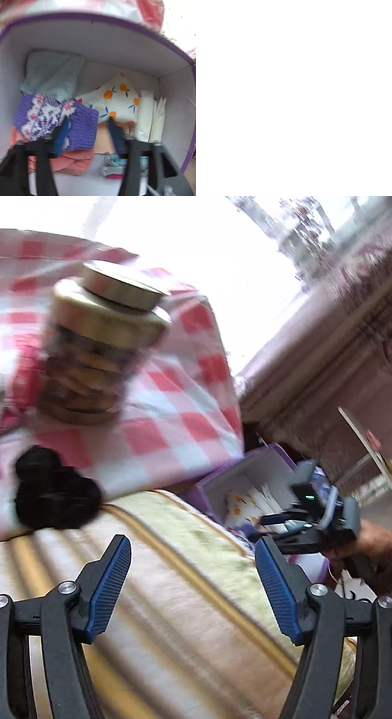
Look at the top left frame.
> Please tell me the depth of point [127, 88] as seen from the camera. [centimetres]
17.3
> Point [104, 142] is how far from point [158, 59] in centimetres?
18.6
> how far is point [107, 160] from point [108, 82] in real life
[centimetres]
16.4
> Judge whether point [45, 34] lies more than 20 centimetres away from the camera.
no
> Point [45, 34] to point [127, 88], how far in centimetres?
16.4
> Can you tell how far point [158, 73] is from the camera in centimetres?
19.8
